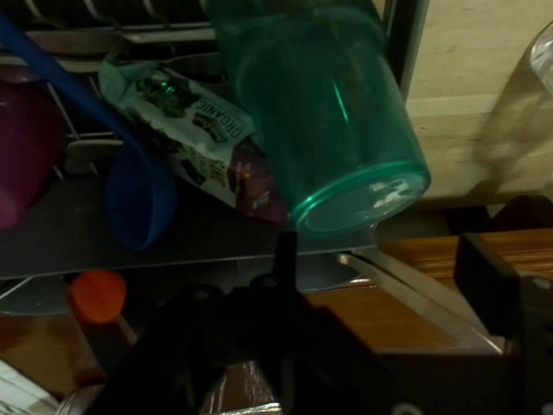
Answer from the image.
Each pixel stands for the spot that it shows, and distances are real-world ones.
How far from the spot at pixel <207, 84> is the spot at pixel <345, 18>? roughly 13.7 centimetres
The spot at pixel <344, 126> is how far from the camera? roughly 16.8 centimetres
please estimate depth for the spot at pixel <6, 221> roughly 28.7 centimetres
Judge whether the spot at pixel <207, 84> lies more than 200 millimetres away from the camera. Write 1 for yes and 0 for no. 1
